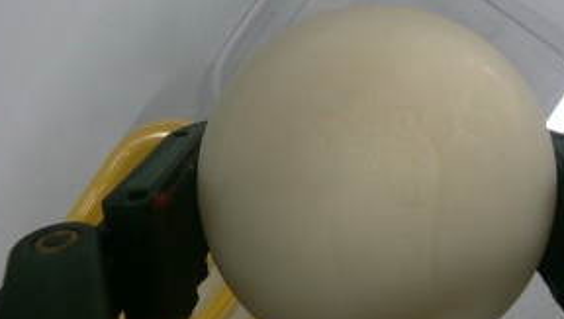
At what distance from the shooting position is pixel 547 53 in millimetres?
148

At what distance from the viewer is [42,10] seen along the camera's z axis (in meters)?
0.180

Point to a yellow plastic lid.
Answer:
[120,171]

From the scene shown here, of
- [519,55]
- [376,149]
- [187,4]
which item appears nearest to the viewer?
[376,149]

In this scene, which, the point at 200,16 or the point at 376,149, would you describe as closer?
the point at 376,149

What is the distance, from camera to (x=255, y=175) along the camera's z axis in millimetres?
71

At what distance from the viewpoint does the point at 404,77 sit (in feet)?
0.213

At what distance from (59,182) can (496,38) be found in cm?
18.3

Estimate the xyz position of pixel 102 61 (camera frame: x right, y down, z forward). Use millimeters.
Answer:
(-72, -40, 178)

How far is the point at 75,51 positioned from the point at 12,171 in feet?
0.186

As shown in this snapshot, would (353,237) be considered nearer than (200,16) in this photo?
Yes

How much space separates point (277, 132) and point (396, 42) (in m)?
0.024

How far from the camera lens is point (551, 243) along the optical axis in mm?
75

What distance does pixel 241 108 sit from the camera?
0.074 m

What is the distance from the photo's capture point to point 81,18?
7.00 inches

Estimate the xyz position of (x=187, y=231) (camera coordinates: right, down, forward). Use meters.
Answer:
(-0.016, 0.013, 0.078)

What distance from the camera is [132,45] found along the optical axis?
0.175 meters

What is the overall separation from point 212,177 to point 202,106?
0.100m
